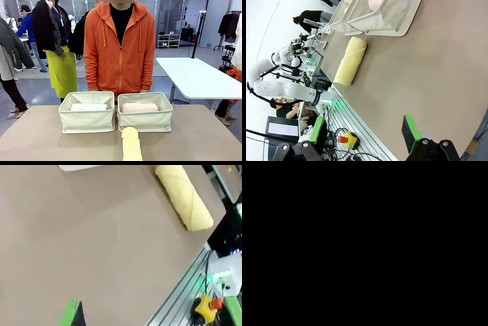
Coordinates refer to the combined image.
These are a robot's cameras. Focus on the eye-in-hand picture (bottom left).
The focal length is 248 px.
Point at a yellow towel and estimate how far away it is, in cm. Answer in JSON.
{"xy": [184, 195], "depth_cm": 67.8}
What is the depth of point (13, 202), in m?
0.316
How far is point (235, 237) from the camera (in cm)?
202.2
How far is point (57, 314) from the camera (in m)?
0.304
